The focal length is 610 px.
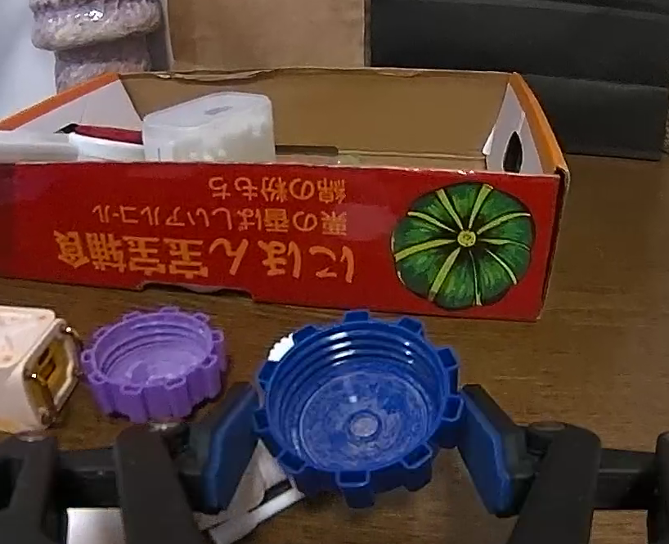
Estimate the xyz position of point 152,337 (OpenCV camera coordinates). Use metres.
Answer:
(-0.070, 0.025, 0.227)

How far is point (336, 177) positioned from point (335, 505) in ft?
0.417

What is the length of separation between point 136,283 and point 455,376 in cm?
19.8

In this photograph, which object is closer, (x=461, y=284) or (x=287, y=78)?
(x=461, y=284)

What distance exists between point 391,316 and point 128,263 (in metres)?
0.129

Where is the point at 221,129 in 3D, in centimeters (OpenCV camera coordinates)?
(-5.1, -6.4, 26.5)

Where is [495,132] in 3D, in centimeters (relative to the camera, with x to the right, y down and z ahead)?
(12.0, -10.4, 43.7)

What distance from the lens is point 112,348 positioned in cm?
22.0

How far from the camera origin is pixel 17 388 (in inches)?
7.54

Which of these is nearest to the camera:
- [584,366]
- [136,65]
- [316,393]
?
[316,393]

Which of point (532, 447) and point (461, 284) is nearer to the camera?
point (532, 447)

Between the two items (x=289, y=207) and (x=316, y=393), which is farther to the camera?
(x=289, y=207)

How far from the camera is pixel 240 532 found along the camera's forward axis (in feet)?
0.543

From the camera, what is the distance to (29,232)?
0.288 meters

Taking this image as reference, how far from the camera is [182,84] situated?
1.544 ft

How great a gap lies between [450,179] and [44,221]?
198 mm

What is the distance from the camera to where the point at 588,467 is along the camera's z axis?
82 millimetres

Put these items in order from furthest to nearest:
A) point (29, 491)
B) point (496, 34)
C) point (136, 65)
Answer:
point (136, 65)
point (496, 34)
point (29, 491)

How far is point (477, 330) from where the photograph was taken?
25.8cm

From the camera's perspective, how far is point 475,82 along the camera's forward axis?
42.6cm

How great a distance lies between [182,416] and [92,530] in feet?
0.231

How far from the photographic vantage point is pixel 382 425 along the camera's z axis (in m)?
0.139

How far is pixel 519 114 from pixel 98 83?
322mm
